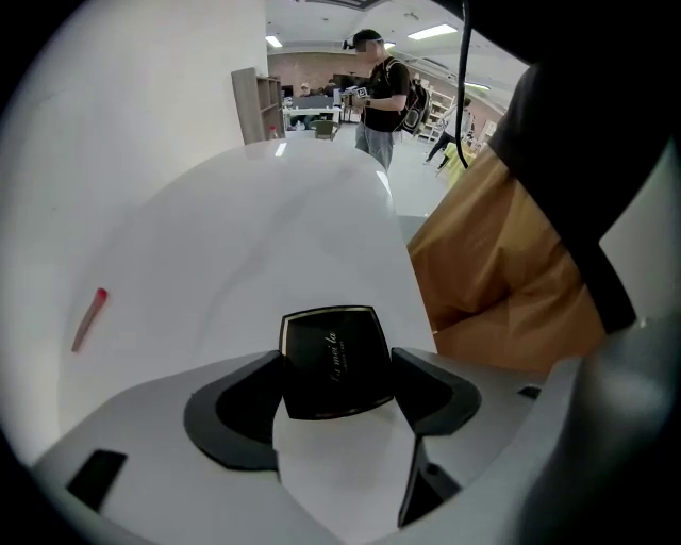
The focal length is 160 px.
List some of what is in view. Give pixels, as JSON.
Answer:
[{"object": "lipstick", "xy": [87, 317]}, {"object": "black square compact", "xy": [333, 361]}]

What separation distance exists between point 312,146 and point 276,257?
0.309 meters

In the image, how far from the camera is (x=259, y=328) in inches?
4.22

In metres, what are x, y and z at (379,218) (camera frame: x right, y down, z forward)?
(0.049, -0.063, 0.177)

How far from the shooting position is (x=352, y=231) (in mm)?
163

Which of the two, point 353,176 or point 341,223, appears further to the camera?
point 353,176

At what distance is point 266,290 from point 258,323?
0.027 metres

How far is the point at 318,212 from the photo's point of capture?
17.6cm

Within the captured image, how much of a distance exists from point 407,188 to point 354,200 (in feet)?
6.892

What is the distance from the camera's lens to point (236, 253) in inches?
5.52

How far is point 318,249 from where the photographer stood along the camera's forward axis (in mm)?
148

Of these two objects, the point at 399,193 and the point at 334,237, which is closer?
the point at 334,237

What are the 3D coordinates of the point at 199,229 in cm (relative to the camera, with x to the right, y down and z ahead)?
(-16.7, -5.3, 15.6)

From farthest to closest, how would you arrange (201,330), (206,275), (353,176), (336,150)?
1. (336,150)
2. (353,176)
3. (206,275)
4. (201,330)

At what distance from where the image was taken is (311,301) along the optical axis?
4.76 inches

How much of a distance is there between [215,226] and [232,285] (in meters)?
0.093

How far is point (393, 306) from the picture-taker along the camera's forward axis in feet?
0.404

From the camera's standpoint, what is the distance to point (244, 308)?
11.4 centimetres
